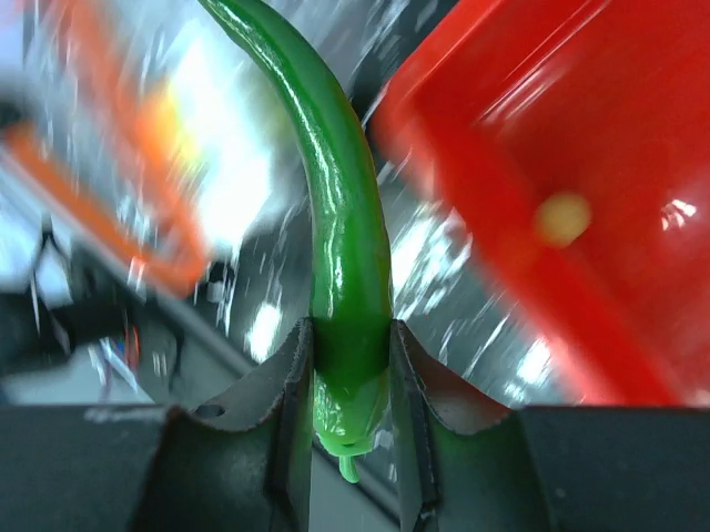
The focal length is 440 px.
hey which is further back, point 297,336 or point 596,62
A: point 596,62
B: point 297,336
A

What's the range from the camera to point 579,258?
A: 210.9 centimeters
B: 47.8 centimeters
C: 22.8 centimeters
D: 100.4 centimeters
C

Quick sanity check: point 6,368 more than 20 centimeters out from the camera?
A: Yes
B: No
A

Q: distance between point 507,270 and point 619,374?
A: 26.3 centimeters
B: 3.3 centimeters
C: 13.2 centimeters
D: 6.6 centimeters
D

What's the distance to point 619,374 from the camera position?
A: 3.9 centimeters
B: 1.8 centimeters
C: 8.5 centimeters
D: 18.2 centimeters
D

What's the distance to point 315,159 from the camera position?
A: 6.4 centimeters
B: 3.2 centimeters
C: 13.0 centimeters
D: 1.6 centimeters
C

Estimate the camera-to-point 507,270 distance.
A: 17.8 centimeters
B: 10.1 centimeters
A

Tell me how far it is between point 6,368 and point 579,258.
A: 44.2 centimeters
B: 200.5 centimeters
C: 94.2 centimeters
A

